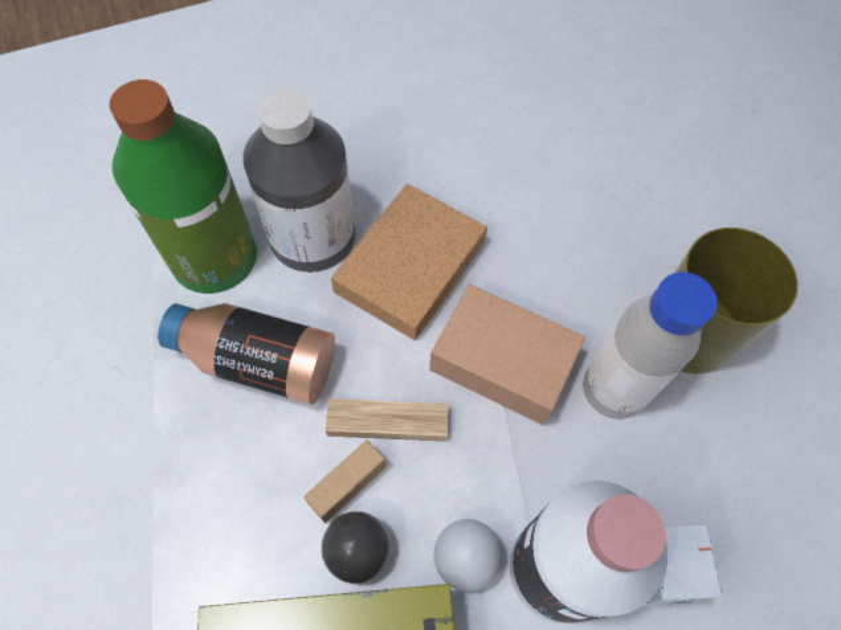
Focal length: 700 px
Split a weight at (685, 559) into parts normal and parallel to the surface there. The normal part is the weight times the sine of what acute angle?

90°.

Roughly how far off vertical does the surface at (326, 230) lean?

0°.

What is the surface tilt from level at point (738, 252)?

89°.

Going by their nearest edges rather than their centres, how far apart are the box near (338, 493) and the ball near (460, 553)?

54 mm.

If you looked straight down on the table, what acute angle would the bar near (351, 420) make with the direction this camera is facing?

90°.

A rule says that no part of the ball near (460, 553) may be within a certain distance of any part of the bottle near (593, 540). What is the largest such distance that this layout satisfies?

7 mm.

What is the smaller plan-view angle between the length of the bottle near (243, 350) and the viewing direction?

76°.

